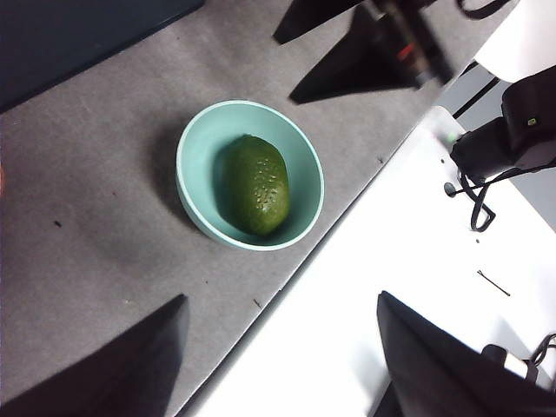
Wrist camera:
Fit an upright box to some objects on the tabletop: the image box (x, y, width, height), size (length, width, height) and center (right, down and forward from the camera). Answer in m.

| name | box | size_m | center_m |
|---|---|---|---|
| light teal bowl | [176, 100, 148, 151] | [0.120, 0.118, 0.056] | [-0.027, -0.021, 0.322] |

